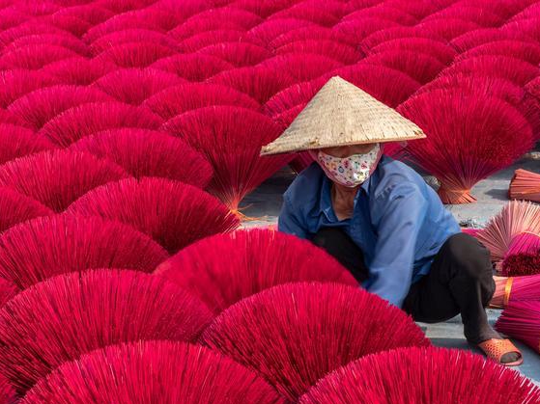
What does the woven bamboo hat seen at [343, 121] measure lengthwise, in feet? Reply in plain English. Somewhere around 1.4 ft.
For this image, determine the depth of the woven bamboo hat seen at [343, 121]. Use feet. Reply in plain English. Around 11.6 ft.
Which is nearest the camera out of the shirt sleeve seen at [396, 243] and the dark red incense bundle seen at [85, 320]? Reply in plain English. The dark red incense bundle is nearer the lens.
